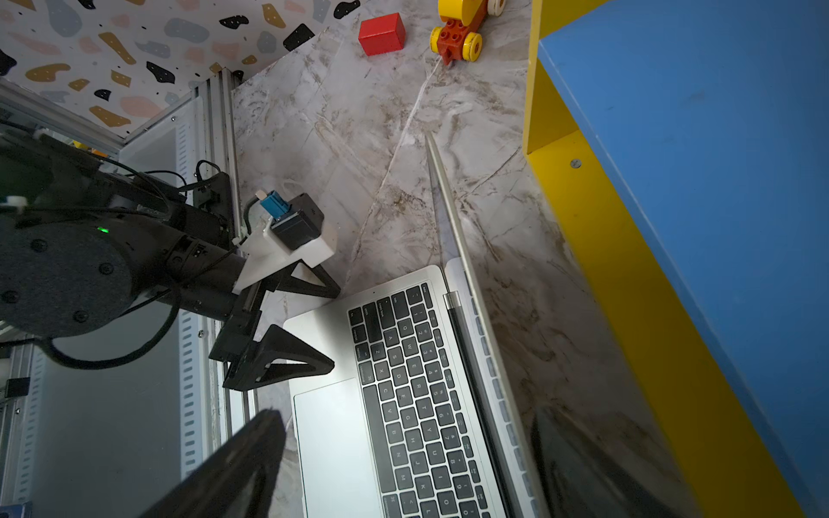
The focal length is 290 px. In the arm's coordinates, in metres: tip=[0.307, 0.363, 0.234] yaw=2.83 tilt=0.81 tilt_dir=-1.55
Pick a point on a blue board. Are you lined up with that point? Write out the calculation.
Blue board: at (692, 87)
Going straight down, the gripper lands at: (477, 375)
Error right in the picture ≈ 0.133 m
Error up in the picture ≈ 0.147 m
Picture right, in the arm's axes = (cos(yaw), sin(yaw)) = (cos(2.83), sin(2.83)) = (-0.952, 0.307)
Picture up, in the arm's axes = (-sin(yaw), cos(yaw)) = (-0.307, -0.952)
Move = error right * picture right + error up * picture up = 0.133 * (-0.952, 0.307) + 0.147 * (-0.307, -0.952) = (-0.172, -0.099) m
New position = tip + move = (0.307, 0.363) + (-0.172, -0.099) = (0.135, 0.264) m
Length of the move = sqrt((-0.172)^2 + (-0.099)^2) = 0.198 m
Lined up (within 0.02 m)? 0.198 >= 0.02, so no
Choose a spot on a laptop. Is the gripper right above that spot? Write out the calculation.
Laptop: at (412, 443)
Going straight down, the gripper lands at: (477, 375)
Error right in the picture ≈ -0.067 m
Error up in the picture ≈ -0.062 m
Picture right, in the arm's axes = (cos(yaw), sin(yaw)) = (cos(2.83), sin(2.83)) = (-0.952, 0.307)
Picture up, in the arm's axes = (-sin(yaw), cos(yaw)) = (-0.307, -0.952)
Move = error right * picture right + error up * picture up = -0.067 * (-0.952, 0.307) + (-0.062) * (-0.307, -0.952) = (0.083, 0.038) m
New position = tip + move = (0.307, 0.363) + (0.083, 0.038) = (0.390, 0.401) m
Length of the move = sqrt(0.083^2 + 0.038^2) = 0.091 m
Lined up (within 0.02 m)? 0.091 >= 0.02, so no
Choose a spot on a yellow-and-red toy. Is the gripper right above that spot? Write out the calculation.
Yellow-and-red toy: at (456, 42)
Going straight down, the gripper lands at: (477, 375)
Error right in the picture ≈ -0.002 m
Error up in the picture ≈ 0.353 m
Picture right, in the arm's axes = (cos(yaw), sin(yaw)) = (cos(2.83), sin(2.83)) = (-0.952, 0.307)
Picture up, in the arm's axes = (-sin(yaw), cos(yaw)) = (-0.307, -0.952)
Move = error right * picture right + error up * picture up = -0.002 * (-0.952, 0.307) + 0.353 * (-0.307, -0.952) = (-0.106, -0.337) m
New position = tip + move = (0.307, 0.363) + (-0.106, -0.337) = (0.201, 0.026) m
Length of the move = sqrt((-0.106)^2 + (-0.337)^2) = 0.353 m
Lined up (within 0.02 m)? 0.353 >= 0.02, so no
